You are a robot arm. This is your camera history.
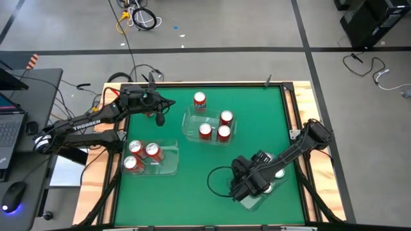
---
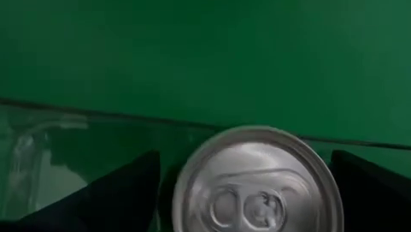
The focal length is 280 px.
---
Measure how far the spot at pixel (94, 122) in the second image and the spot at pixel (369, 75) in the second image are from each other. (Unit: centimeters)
23.6 centimeters
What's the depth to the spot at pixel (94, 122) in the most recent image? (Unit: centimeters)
19.6 centimeters
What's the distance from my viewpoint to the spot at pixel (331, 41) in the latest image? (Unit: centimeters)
23.6 centimeters
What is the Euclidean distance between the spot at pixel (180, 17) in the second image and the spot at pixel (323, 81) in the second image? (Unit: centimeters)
13.1 centimeters
